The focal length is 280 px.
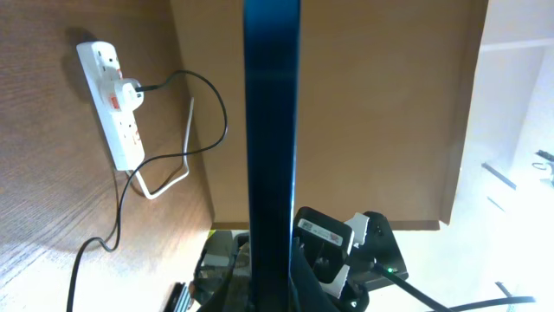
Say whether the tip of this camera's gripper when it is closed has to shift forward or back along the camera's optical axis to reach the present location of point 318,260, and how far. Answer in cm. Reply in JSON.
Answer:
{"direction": "forward", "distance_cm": 10.7}

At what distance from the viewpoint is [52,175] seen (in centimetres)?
35.2

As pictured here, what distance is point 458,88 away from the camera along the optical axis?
0.786m

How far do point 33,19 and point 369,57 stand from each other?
70.2cm

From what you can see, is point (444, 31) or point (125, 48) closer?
point (125, 48)

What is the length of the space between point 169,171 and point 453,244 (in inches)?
122.12

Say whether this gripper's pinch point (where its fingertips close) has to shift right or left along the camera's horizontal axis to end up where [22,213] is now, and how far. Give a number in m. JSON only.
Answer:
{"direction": "left", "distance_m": 0.285}

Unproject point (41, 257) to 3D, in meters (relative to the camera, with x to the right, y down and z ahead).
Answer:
(-0.281, 0.121, 0.331)

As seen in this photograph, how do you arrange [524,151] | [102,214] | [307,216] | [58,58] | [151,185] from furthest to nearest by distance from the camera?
[524,151] > [151,185] > [102,214] > [58,58] > [307,216]

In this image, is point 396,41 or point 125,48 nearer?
point 125,48

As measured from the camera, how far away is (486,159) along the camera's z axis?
2512 mm

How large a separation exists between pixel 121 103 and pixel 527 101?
298.4 cm

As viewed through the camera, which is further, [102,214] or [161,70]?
[161,70]

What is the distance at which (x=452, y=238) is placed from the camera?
110.86 inches

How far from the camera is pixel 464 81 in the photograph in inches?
30.67

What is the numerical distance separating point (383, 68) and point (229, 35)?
0.437 m

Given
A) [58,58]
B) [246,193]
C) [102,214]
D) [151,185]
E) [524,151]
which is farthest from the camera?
[524,151]

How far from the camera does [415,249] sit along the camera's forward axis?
2.879 m

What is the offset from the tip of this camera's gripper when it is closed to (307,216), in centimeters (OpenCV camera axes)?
(2.3, 1.0, 11.2)

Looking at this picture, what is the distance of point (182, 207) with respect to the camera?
2.443 ft

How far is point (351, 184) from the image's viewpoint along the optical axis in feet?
2.996

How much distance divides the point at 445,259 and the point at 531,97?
5.614ft

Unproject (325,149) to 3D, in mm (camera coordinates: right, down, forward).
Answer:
(146, -22, 868)

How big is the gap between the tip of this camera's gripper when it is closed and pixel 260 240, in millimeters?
35

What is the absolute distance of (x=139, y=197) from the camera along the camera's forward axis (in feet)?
1.801

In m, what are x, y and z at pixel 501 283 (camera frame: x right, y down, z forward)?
(2.158, 1.225, 2.679)

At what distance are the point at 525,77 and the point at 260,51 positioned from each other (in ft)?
9.829
